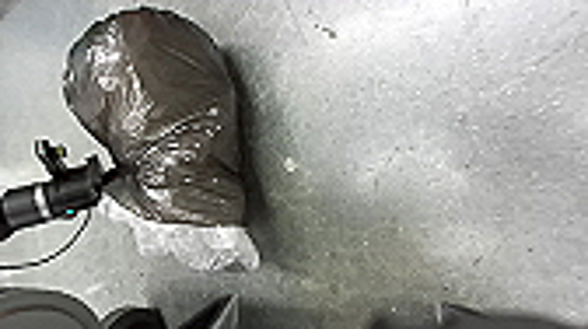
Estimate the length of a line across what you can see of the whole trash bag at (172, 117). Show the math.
True span ≈ 20.3 cm
Edge pixels: (81, 125), (235, 113)
Span in the image = √((235 − 81)² + (125 − 113)²) = 154 px
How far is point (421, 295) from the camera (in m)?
0.35
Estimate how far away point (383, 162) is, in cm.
36.2
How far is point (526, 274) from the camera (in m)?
0.29
